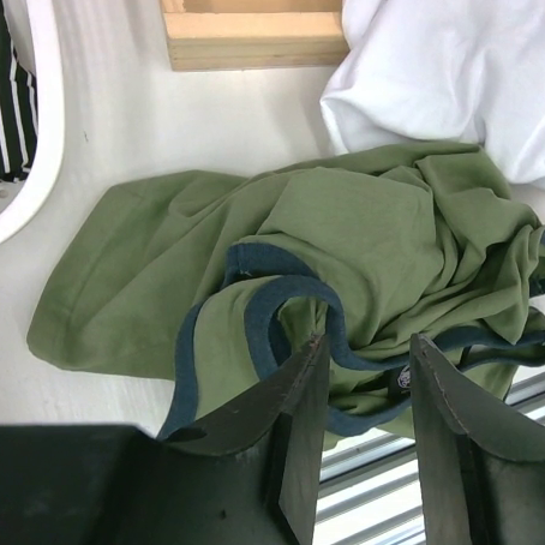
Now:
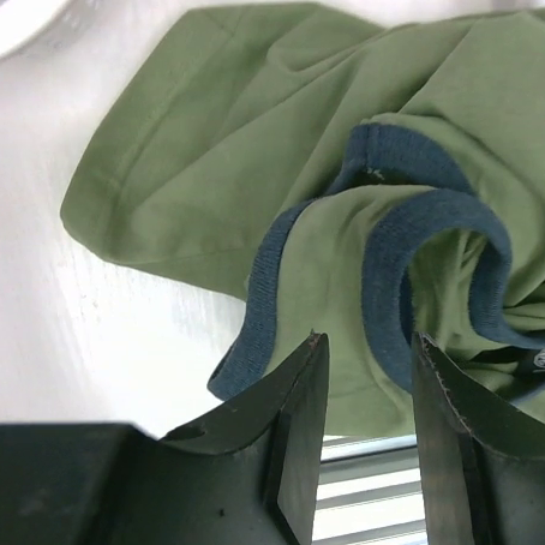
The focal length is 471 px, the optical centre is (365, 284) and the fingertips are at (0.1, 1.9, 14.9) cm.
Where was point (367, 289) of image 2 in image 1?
[251, 344]
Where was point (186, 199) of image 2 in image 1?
[122, 313]
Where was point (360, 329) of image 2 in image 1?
[254, 374]
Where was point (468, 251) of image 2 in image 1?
[318, 312]
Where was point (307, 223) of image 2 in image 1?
[207, 311]
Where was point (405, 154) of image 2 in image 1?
[262, 258]
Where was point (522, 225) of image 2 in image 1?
[354, 289]
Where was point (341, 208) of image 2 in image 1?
[226, 297]
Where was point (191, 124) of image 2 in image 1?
[120, 261]
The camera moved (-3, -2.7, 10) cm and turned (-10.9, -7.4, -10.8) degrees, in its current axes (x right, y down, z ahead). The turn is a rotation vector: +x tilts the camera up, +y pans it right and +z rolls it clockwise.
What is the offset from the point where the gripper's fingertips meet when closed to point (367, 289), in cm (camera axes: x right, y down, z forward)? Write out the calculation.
In image 1: (251, 344)
Lens distortion: small
Corrected for the turn = (251, 344) rotated by (10.9, 7.4, 10.8) degrees = (313, 238)
Shift in x = 313 - 367 = -54 px
Pixels from centre = 313 - 365 = -52 px
Depth = (focal length * move right - pixels from centre * move ahead) / shift = (471 * (-3) - (-52) * 10) / (-54) = (-1413 - (-520)) / (-54) = -893 / (-54) = 16.5 cm
Right of the camera = (x - centre x) * depth / focal length = (367 - 365) * 16.5 / 471 = 0.1 cm
Down from the camera = (y - centre y) * depth / focal length = (289 - 284) * 16.5 / 471 = 0.2 cm
From the fingertips = (right, down, depth) - fingertips = (0.1, 0.2, 16.5) - (0.1, 1.9, 14.9) = (0.0, -1.7, 1.6) cm
Between the fingers? no
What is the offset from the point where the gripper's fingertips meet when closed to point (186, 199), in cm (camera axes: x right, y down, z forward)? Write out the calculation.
In image 1: (122, 313)
Lens distortion: small, but the shift is too small to rely on once the turn is undone
Estimated depth: about 21.8 cm
Right of the camera = (x - centre x) * depth / focal length = (186 - 365) * 21.8 / 471 = -8.3 cm
Down from the camera = (y - centre y) * depth / focal length = (199 - 284) * 21.8 / 471 = -3.9 cm
From the fingertips = (right, down, depth) - fingertips = (-8.3, -3.9, 21.8) - (0.1, 1.9, 14.9) = (-8.4, -5.8, 6.9) cm
Between the fingers? no
